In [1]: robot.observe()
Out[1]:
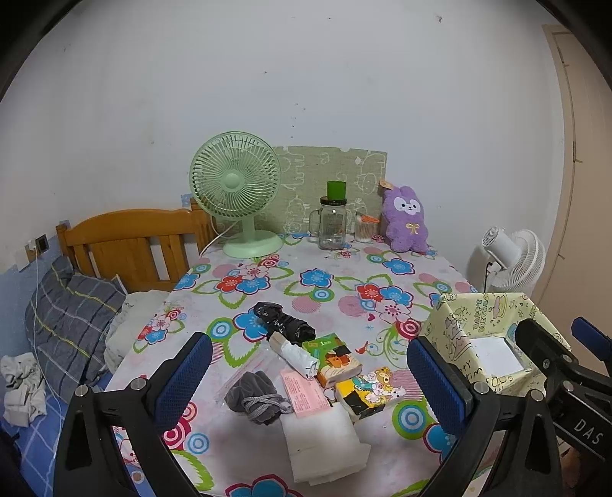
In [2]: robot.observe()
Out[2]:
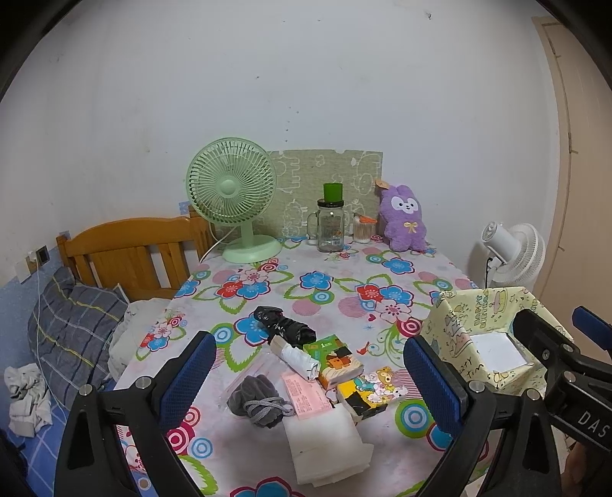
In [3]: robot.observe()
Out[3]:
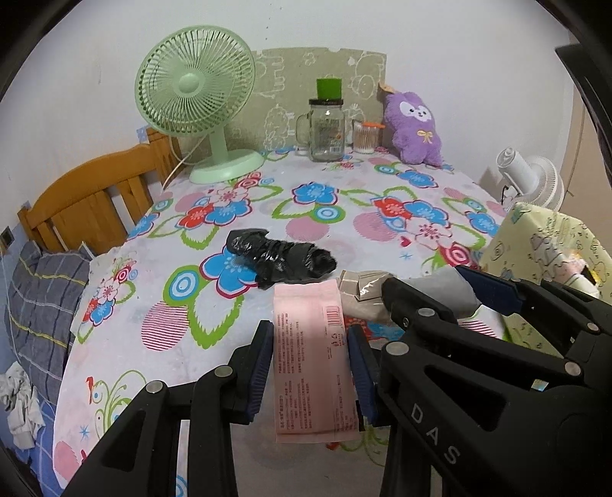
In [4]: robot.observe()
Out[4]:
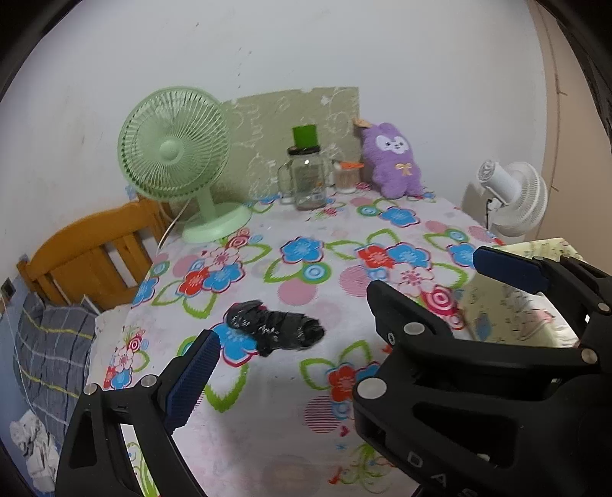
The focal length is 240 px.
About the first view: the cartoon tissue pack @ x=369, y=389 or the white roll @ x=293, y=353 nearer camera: cartoon tissue pack
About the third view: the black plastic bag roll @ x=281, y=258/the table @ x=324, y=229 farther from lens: table
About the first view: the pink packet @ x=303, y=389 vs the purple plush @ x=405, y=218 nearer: pink packet
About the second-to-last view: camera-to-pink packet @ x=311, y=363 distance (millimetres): 110
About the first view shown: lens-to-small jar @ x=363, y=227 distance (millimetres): 700
